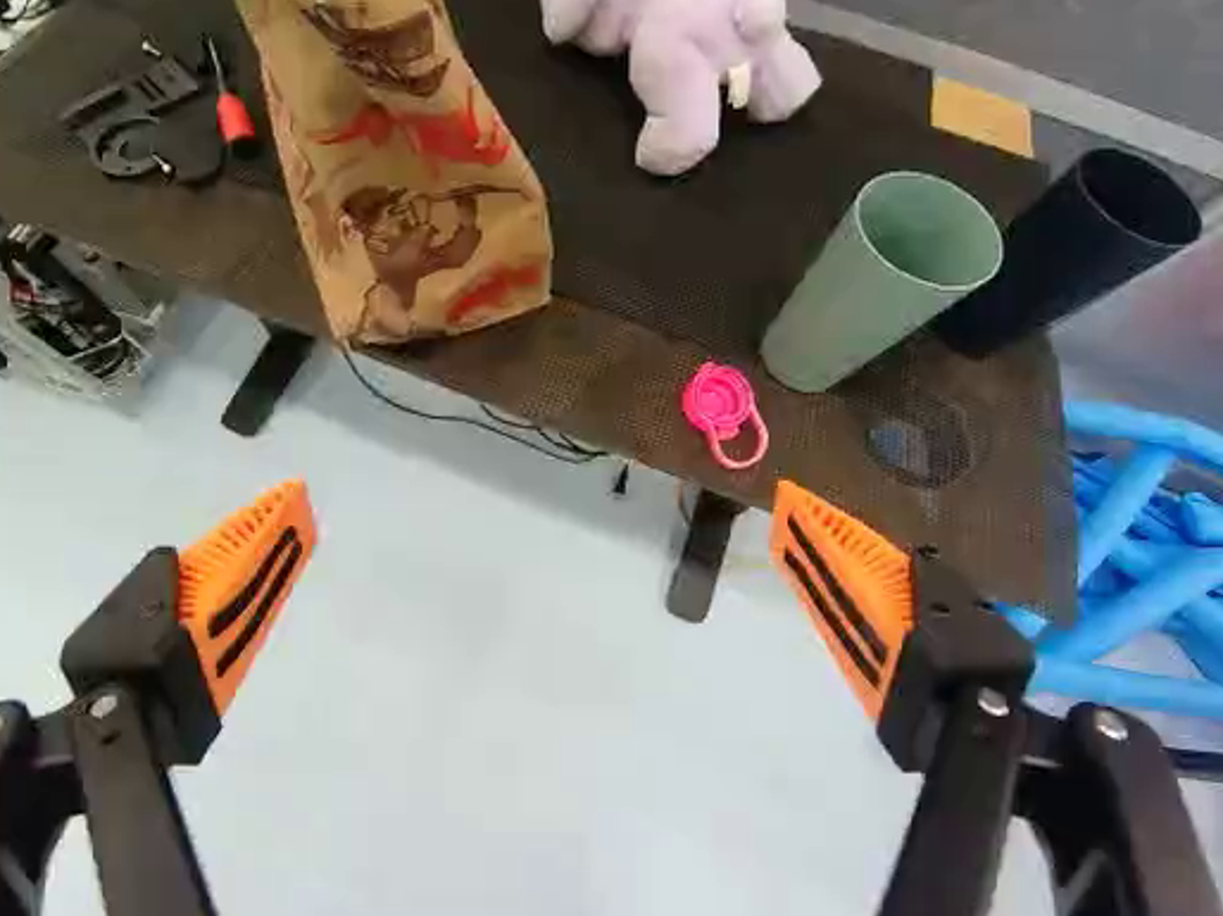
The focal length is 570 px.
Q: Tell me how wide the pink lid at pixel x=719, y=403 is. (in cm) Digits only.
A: 5.1
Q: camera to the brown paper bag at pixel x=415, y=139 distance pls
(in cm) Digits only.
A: 27.4
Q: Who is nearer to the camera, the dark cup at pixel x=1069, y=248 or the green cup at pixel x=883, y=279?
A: green cup
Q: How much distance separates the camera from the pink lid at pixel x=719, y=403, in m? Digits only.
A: 0.456
